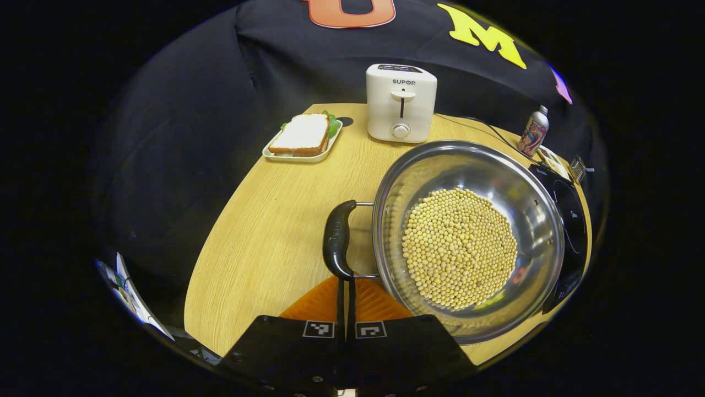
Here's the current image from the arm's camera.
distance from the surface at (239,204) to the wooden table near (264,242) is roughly 4.0 inches
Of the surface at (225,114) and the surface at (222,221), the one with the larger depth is the surface at (225,114).
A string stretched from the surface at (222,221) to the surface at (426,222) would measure 12.3 inches.
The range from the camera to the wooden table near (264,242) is 8.4 inches.
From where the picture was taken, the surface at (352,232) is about 8.6 inches away.
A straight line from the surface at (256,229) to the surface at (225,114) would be 21.8 inches long.
